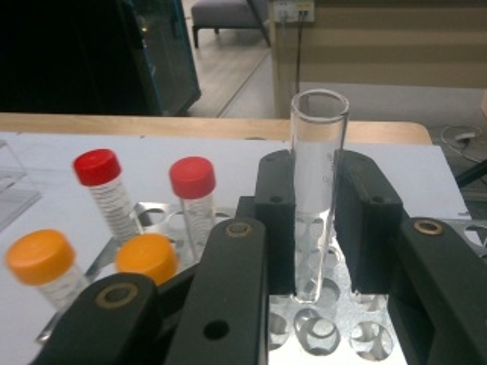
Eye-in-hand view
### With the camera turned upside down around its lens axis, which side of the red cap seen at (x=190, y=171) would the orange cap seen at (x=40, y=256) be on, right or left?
Right.

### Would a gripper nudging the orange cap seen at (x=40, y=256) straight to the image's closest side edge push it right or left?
Left.

